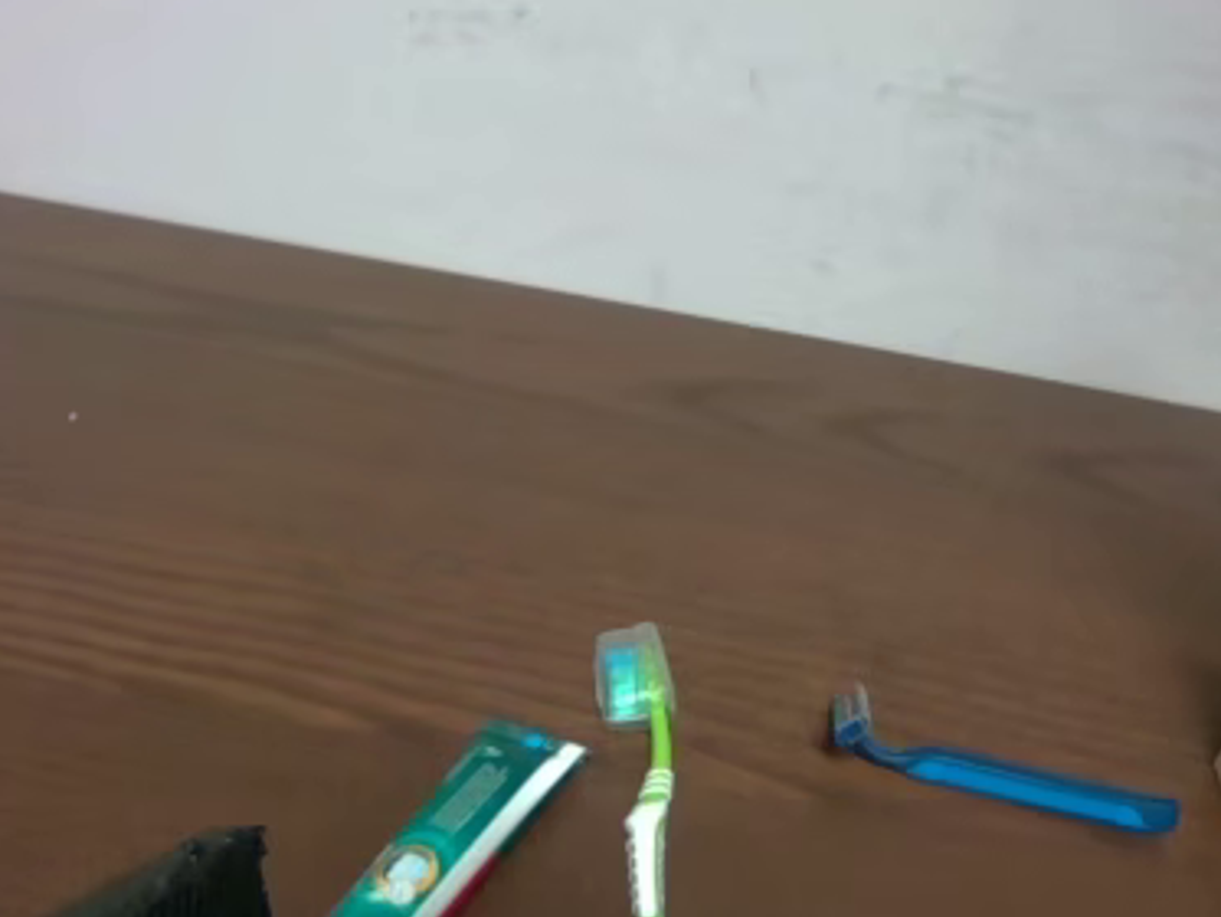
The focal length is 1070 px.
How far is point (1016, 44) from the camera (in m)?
0.527
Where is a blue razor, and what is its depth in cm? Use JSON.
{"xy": [1147, 813], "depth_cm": 32.9}
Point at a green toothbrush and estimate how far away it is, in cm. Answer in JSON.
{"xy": [636, 695], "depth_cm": 32.8}
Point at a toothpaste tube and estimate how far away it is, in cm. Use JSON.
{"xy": [404, 902], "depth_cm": 24.8}
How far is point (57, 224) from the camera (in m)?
0.567
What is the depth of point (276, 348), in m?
0.496
